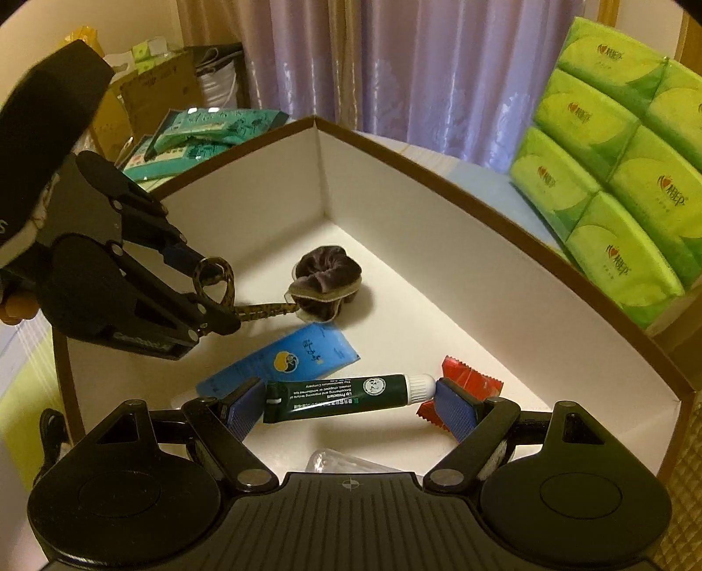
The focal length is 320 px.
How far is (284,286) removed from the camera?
0.931ft

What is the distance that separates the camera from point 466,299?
0.227 meters

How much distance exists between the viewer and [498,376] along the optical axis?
228mm

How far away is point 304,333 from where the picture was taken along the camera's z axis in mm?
249

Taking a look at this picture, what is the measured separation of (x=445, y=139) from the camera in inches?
45.34

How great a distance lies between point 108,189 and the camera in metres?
0.141

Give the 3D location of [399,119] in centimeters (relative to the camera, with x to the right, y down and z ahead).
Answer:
(19.9, -76.5, 120.6)

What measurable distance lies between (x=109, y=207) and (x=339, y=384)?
15.1 cm

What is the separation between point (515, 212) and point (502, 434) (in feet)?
1.110

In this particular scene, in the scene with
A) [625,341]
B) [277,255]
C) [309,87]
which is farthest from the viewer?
[309,87]

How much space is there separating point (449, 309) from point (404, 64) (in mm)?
1185

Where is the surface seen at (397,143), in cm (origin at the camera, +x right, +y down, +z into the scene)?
(6.6, -22.7, 42.5)

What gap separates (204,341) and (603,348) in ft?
0.930

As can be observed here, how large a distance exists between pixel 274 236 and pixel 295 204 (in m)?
0.036

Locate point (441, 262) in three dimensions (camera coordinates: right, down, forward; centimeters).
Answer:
(6.4, -2.9, 22.7)

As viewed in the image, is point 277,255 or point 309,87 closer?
point 277,255

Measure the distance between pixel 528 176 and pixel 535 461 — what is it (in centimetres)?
36.6

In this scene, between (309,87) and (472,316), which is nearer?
(472,316)

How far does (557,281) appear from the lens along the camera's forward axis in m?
0.150

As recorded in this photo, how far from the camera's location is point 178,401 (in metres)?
0.220

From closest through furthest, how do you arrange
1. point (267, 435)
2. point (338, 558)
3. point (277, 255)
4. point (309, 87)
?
point (338, 558) < point (267, 435) < point (277, 255) < point (309, 87)

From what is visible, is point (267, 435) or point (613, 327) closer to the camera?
point (613, 327)

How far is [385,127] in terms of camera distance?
1.226 m
